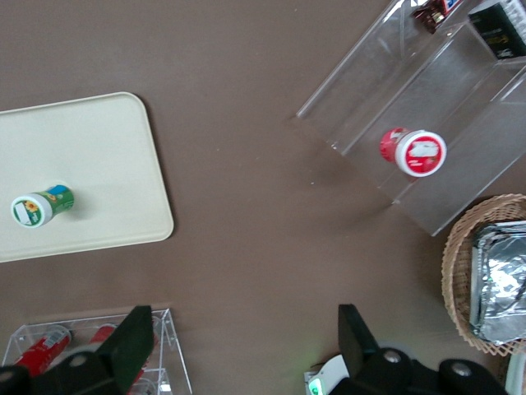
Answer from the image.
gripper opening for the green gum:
2 inches
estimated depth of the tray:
21 inches
